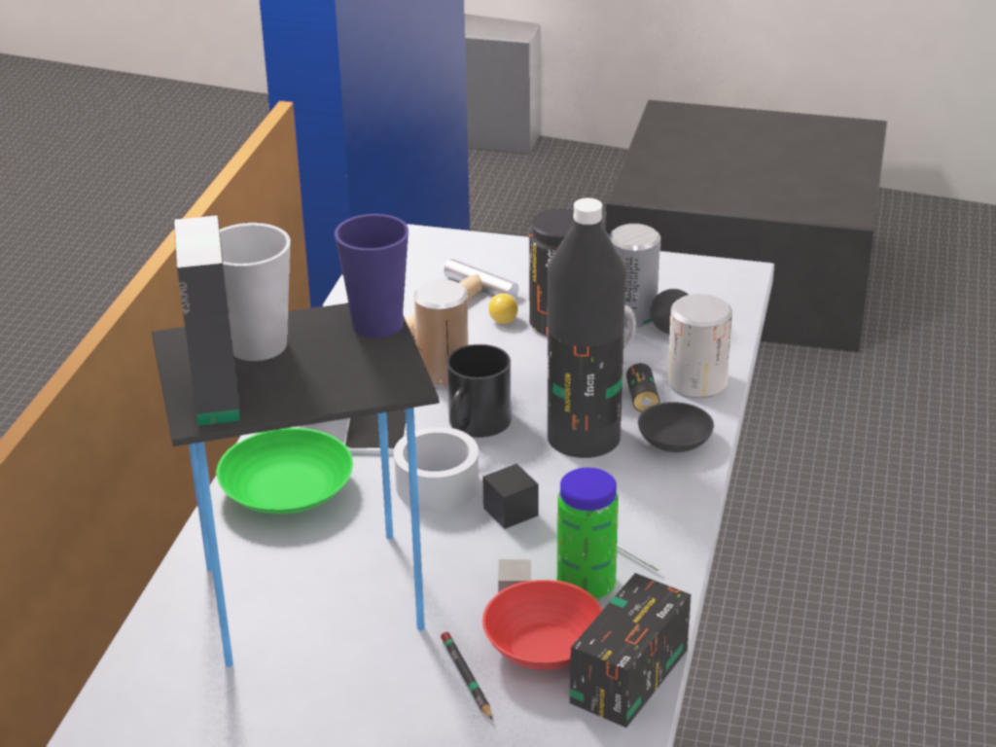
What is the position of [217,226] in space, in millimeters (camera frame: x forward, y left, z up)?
(1525, 250, 131)

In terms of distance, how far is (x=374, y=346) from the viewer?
1.664 m

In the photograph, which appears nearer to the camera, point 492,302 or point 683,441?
point 683,441

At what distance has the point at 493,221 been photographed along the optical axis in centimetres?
438.2

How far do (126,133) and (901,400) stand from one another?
2.356m

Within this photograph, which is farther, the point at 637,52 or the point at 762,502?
the point at 637,52

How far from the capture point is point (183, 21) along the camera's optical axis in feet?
16.498

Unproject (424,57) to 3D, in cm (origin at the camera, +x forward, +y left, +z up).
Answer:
(315.0, 13.5, 58.1)

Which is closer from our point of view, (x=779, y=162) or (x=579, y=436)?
(x=579, y=436)

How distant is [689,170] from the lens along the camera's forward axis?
3912mm

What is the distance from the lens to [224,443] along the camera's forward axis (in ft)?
7.648

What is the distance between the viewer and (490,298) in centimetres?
231.1

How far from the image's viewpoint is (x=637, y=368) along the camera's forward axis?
2.105m

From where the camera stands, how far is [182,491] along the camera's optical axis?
86.79 inches

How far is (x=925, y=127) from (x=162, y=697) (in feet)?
10.468

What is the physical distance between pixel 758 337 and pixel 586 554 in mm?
580

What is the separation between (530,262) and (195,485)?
1.964 feet
